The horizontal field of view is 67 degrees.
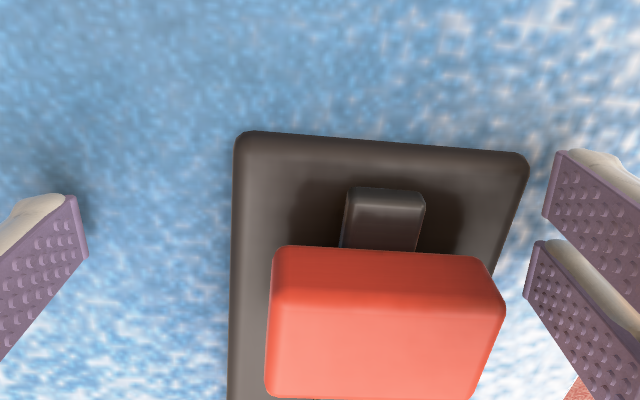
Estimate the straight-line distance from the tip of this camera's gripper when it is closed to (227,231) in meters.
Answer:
0.026

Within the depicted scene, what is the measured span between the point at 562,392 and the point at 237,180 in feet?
0.492

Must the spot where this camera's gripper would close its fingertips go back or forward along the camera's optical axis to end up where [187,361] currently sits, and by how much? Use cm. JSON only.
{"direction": "forward", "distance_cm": 3.5}

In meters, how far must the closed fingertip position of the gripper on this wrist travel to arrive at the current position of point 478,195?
0.045

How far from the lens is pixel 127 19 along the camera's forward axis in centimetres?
10.9

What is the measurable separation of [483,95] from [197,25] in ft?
0.233

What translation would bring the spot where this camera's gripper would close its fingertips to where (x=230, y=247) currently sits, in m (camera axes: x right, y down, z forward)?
(-0.024, 0.007, 0.010)

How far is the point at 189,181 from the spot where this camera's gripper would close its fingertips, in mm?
35

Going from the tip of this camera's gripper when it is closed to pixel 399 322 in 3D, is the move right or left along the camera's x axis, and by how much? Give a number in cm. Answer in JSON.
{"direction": "right", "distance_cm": 2.0}

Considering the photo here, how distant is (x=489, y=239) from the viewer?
0.138m

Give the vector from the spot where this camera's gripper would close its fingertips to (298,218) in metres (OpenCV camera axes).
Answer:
(-0.004, -0.002, 0.001)

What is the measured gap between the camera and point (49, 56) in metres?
0.112

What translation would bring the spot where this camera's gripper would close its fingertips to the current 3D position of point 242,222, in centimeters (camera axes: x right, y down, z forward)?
(-1.9, -0.1, 0.1)

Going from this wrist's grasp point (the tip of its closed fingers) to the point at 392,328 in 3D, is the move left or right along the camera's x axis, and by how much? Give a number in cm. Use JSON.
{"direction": "right", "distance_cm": 1.9}

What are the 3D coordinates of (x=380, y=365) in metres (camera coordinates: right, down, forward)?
(0.015, 0.040, 0.119)

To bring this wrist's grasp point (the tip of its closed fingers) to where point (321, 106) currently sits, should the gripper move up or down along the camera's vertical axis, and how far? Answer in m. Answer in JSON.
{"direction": "up", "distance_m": 0.030}

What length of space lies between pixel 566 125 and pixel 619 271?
0.151 ft

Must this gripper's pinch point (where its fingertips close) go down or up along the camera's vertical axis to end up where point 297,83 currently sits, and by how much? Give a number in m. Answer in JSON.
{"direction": "up", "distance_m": 0.035}

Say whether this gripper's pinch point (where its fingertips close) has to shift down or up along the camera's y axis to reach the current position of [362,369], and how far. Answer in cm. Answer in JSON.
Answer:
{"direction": "down", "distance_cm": 3.5}

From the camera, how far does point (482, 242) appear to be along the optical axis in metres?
0.139
